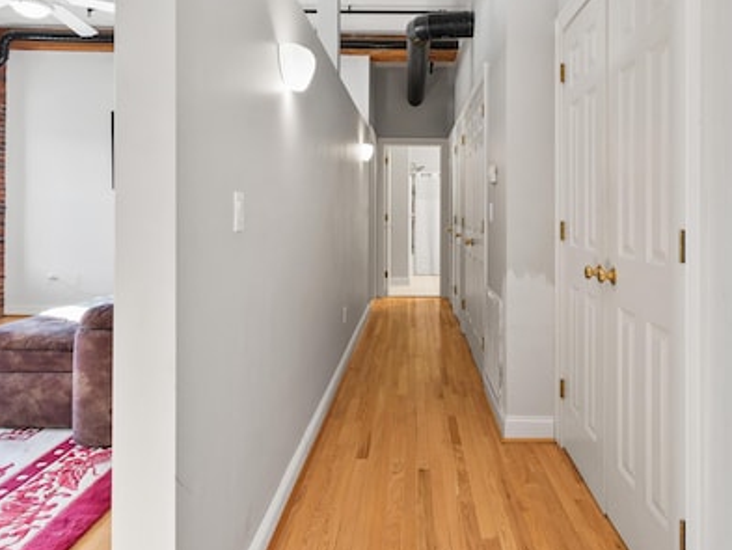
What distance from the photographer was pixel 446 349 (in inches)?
201

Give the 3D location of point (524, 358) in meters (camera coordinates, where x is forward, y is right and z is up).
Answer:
(2.99, 0.88, -0.45)

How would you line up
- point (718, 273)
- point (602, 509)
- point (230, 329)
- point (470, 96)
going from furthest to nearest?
point (470, 96) > point (602, 509) > point (230, 329) > point (718, 273)

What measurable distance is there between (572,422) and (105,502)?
2.11 metres

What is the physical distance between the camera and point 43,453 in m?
2.93

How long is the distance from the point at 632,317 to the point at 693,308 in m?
0.47

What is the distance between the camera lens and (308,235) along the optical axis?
9.60 feet

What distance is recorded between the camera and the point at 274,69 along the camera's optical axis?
210cm

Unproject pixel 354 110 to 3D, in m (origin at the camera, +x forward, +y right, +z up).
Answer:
(4.83, -0.08, 1.46)

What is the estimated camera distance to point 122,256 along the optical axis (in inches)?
50.4

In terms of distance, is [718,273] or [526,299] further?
[526,299]

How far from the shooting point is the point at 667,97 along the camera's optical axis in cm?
156

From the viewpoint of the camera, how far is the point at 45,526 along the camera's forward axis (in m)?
2.27

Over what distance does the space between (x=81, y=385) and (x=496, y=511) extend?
2.10 m

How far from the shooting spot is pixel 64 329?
3.23 metres

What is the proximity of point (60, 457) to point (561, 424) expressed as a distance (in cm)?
251

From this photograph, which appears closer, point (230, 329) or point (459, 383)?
point (230, 329)

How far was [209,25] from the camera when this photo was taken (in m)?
1.43

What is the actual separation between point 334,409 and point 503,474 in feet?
4.18

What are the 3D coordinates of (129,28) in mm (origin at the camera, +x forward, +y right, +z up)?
(1239, -518, 547)

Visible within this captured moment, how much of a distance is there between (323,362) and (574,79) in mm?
2121

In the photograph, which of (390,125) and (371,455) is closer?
(371,455)

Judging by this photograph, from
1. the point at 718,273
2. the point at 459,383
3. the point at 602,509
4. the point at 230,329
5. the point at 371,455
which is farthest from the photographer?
the point at 459,383
